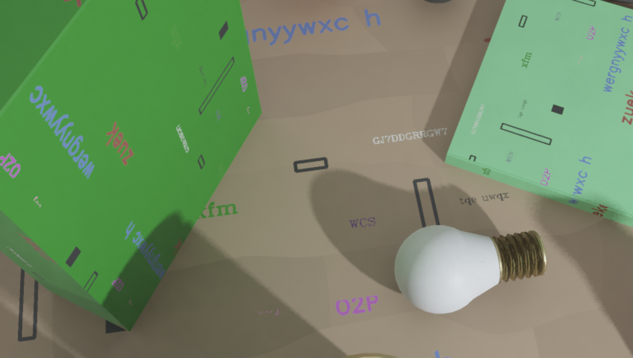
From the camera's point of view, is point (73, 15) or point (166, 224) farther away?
point (166, 224)
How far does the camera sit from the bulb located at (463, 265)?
377 mm
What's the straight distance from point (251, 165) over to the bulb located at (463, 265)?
150 mm
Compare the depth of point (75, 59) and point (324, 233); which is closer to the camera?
point (75, 59)
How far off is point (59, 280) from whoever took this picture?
359 mm
